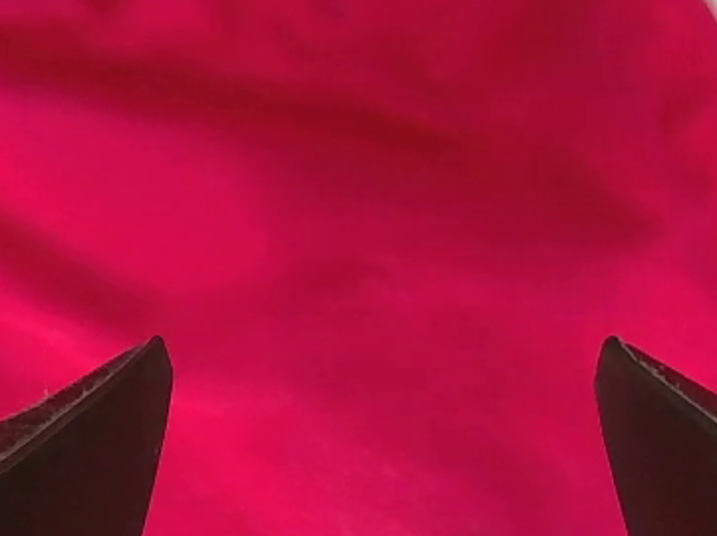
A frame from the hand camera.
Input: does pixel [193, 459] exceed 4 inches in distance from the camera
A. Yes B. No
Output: A.
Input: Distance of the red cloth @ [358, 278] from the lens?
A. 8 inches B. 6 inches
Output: A.
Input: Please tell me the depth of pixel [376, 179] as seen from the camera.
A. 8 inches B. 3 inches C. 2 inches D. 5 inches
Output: A.
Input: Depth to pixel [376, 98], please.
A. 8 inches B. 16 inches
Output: A.
